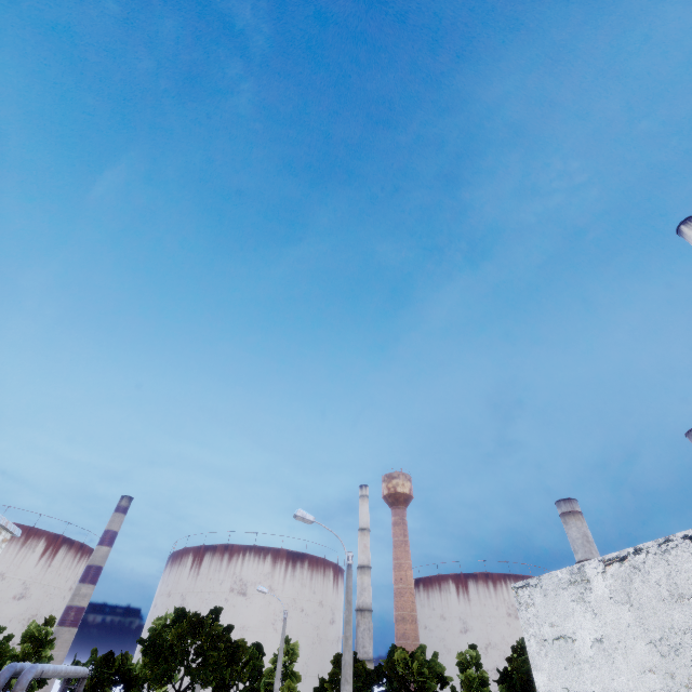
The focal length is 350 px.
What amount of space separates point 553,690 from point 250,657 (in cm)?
3890

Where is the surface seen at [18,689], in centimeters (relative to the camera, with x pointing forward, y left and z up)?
(1778, 1681, -1764)

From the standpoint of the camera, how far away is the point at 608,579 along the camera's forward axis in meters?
9.30

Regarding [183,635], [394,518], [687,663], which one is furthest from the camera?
[394,518]

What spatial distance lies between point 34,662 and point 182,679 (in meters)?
13.0

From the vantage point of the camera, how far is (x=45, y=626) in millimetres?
32188

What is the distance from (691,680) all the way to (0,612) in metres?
124

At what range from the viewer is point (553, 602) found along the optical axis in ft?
35.2

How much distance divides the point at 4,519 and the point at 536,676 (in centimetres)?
2728

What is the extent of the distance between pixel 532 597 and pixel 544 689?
2262 mm

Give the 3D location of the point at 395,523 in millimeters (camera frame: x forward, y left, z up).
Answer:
(78562, -11171, -40386)

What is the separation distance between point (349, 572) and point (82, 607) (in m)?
97.2

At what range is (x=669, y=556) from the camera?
8.07 metres

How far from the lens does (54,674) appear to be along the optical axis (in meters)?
21.0

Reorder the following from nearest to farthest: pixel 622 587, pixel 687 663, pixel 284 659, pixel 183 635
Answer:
pixel 687 663 → pixel 622 587 → pixel 183 635 → pixel 284 659

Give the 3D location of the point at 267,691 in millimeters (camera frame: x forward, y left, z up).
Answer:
(34719, 7866, -34665)

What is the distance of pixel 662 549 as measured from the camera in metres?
8.24

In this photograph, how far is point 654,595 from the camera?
820cm

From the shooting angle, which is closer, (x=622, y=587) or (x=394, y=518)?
(x=622, y=587)

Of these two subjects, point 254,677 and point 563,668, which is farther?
point 254,677

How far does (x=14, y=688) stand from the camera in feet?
58.3

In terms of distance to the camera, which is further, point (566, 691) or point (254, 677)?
point (254, 677)

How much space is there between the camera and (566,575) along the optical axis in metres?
10.5
